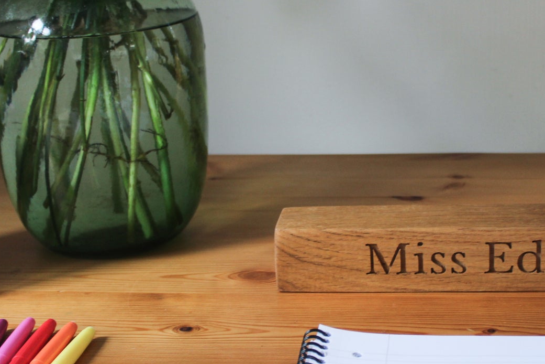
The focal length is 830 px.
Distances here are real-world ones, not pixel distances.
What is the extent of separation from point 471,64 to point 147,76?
47 centimetres

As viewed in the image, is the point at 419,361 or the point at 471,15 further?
the point at 471,15

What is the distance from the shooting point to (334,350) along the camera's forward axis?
58 cm

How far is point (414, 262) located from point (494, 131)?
44cm

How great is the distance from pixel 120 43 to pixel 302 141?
0.44m

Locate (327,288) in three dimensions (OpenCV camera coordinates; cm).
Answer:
(4, 9, 68)

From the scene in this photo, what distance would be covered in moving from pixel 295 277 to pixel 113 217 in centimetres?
17

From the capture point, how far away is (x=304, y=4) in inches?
40.2

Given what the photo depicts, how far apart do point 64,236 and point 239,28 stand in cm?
41

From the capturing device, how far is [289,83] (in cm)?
106

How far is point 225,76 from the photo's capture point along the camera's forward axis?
1.07 meters

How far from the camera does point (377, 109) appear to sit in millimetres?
1054

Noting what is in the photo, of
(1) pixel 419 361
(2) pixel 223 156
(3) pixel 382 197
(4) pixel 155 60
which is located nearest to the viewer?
(1) pixel 419 361

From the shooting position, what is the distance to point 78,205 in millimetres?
728

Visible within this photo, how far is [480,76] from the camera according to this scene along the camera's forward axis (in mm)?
1015

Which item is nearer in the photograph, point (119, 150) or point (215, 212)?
point (119, 150)

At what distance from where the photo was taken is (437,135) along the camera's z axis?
1.06 metres

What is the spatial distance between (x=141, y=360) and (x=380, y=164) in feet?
1.48

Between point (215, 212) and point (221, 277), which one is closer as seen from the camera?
point (221, 277)

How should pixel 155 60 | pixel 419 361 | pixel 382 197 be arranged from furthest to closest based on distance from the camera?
pixel 382 197
pixel 155 60
pixel 419 361

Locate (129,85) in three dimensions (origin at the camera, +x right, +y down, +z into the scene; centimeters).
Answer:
(-11, -8, 69)

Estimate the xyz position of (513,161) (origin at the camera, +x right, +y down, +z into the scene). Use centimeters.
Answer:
(28, -2, 94)

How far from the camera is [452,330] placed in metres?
0.60
